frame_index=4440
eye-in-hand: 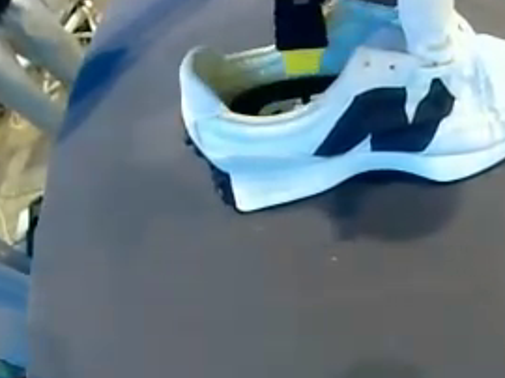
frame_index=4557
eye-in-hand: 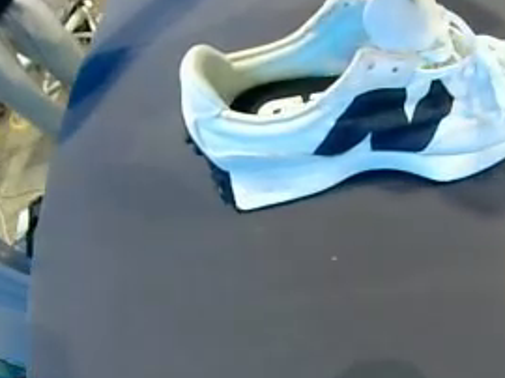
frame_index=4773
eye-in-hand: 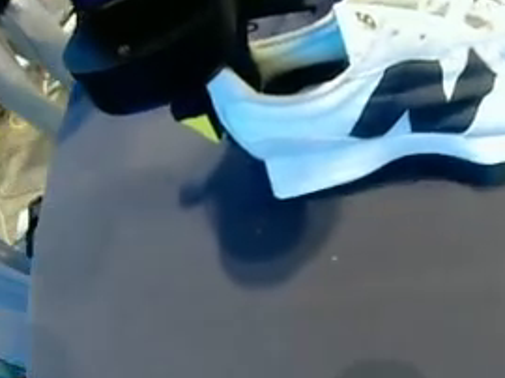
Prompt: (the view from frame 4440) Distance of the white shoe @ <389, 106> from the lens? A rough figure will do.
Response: ~9 inches.

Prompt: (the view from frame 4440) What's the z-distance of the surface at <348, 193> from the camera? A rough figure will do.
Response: ~12 inches.

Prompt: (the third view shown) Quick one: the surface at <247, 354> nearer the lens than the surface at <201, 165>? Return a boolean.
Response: True

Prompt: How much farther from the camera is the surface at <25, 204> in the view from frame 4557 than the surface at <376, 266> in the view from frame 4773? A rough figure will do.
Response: 55 inches.

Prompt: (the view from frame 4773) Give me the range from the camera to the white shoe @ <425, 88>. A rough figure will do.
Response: ~9 inches.

